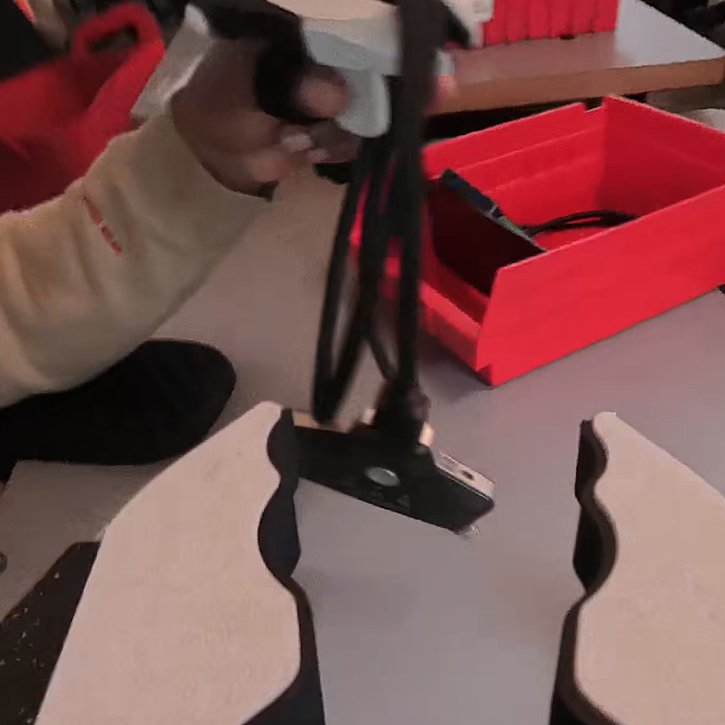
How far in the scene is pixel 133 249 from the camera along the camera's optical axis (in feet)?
1.448

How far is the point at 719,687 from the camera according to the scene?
0.064m

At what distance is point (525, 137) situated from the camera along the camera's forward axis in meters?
0.642

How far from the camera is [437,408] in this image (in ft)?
1.585

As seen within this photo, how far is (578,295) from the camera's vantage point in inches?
18.53

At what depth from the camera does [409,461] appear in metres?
0.244

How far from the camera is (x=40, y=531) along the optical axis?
1.438 ft

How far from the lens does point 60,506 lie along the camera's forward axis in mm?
455

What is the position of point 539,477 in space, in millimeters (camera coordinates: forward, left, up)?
(415, -116, -76)

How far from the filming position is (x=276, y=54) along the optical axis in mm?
304
